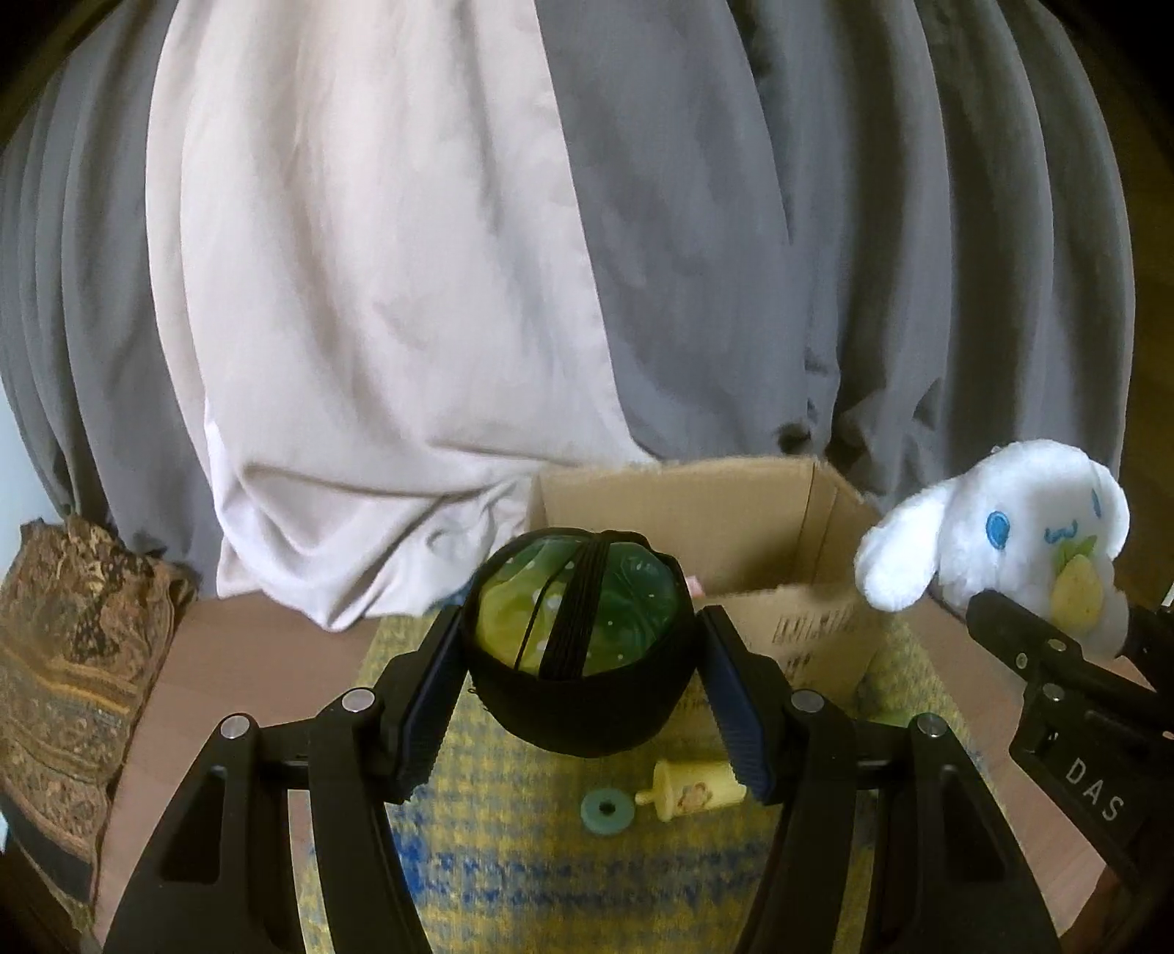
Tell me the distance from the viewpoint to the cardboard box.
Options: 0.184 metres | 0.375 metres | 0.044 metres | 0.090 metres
0.375 metres
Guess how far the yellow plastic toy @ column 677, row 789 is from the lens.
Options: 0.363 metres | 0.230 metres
0.230 metres
